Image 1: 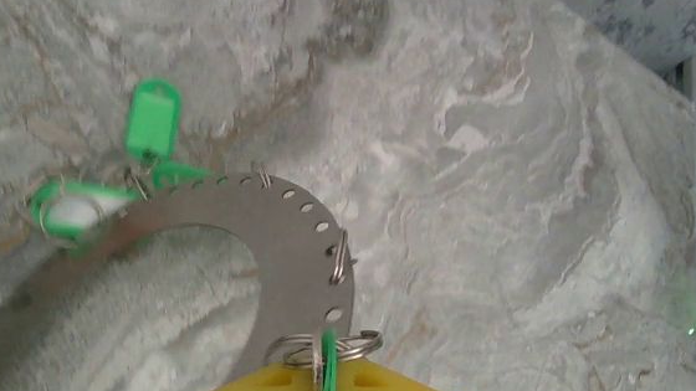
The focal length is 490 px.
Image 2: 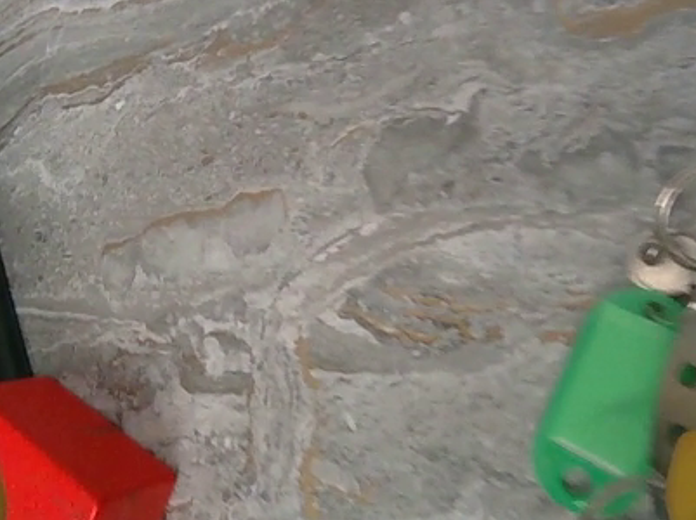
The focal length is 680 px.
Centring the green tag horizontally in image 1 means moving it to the right.
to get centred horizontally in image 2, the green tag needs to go left.
